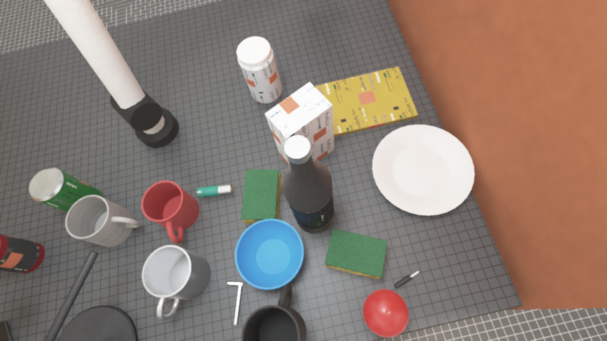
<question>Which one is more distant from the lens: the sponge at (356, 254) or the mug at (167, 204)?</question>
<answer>the mug</answer>
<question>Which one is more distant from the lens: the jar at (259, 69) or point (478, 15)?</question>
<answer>the jar at (259, 69)</answer>
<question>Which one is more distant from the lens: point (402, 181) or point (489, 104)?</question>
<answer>point (402, 181)</answer>
